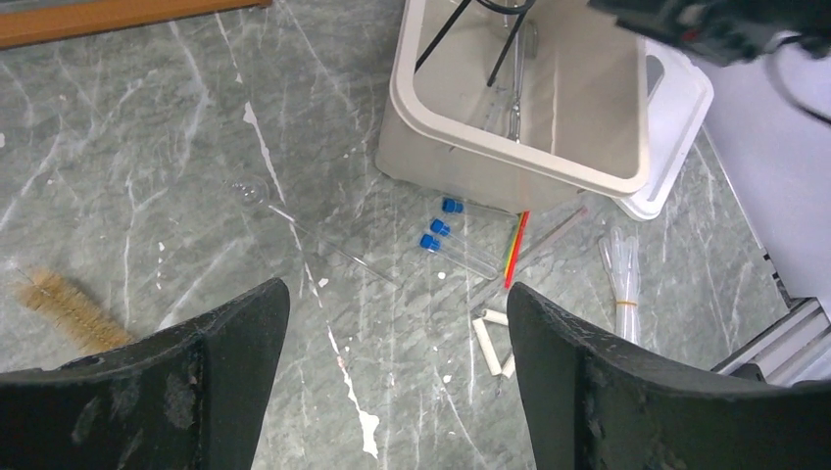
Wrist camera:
Suppose the beige bin at (x=584, y=147) gets bumped leftward in the photo. Does that move it toward the centre?
yes
In a horizontally flipped print of this photo, which half, right or left, should you tell a friend to check for the part of the beige bin at (x=584, y=147)?
left
